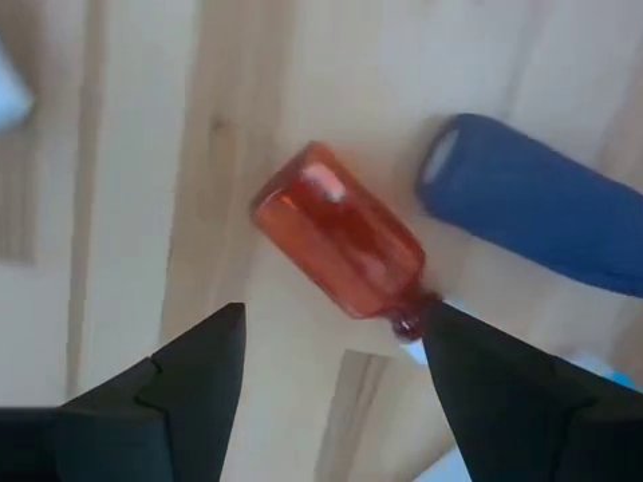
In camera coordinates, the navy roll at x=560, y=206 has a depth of 15.9 centimetres.
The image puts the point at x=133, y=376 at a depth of 6.5 centimetres.
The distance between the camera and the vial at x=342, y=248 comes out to 16.8 centimetres.
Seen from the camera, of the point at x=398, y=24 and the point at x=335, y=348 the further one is the point at x=335, y=348.
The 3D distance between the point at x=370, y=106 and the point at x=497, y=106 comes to 5.3 centimetres.
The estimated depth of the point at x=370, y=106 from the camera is 18.0 centimetres.
